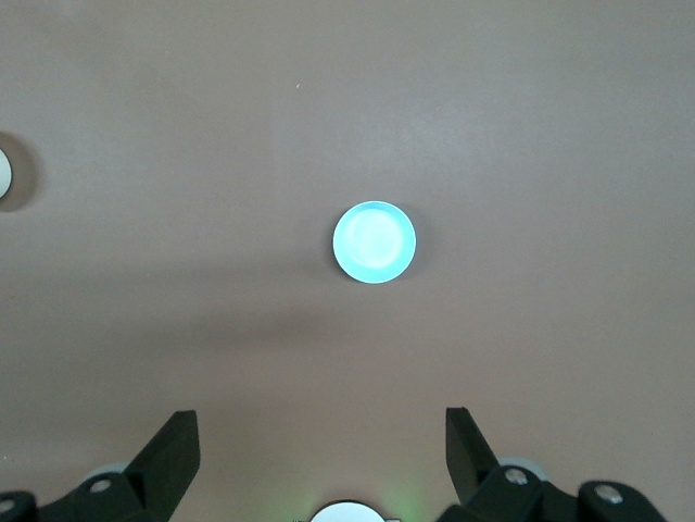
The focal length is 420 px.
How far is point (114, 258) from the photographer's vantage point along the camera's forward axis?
0.661 m

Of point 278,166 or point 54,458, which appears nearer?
point 278,166

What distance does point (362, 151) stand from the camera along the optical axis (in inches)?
24.55

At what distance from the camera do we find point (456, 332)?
67.5 centimetres

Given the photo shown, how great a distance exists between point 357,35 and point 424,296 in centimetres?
39.6

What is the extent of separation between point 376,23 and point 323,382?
551mm

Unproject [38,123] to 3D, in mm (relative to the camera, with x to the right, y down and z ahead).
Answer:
(-466, -208, 622)

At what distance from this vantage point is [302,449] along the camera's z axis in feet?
2.362

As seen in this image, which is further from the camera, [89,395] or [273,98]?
[89,395]

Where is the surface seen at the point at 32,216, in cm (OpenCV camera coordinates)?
(-49.7, -7.1, 65.0)

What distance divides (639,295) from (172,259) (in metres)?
0.739

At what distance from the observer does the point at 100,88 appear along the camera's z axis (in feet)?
2.005

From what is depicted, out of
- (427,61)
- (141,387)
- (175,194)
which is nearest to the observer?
(427,61)

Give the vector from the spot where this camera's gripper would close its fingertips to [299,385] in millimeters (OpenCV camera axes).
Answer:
(-74, 144, 533)

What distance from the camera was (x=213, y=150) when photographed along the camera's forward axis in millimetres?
626

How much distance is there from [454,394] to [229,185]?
0.492 meters

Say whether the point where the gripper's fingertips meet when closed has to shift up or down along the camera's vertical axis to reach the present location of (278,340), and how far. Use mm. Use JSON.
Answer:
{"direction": "down", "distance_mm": 67}

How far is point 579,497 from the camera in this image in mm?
98

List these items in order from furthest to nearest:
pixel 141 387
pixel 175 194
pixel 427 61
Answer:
pixel 141 387 → pixel 175 194 → pixel 427 61

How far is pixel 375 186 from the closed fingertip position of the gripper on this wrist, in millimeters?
503

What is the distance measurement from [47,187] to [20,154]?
2.33 inches

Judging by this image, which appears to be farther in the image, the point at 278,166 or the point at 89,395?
the point at 89,395

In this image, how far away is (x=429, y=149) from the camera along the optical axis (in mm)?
621

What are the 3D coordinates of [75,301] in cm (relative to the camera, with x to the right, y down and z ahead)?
(-44.5, 6.3, 67.5)

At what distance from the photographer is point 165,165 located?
2.071 feet

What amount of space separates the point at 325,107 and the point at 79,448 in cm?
71.1

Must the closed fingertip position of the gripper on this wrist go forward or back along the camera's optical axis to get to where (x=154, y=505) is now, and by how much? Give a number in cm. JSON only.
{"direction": "back", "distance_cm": 4.6}
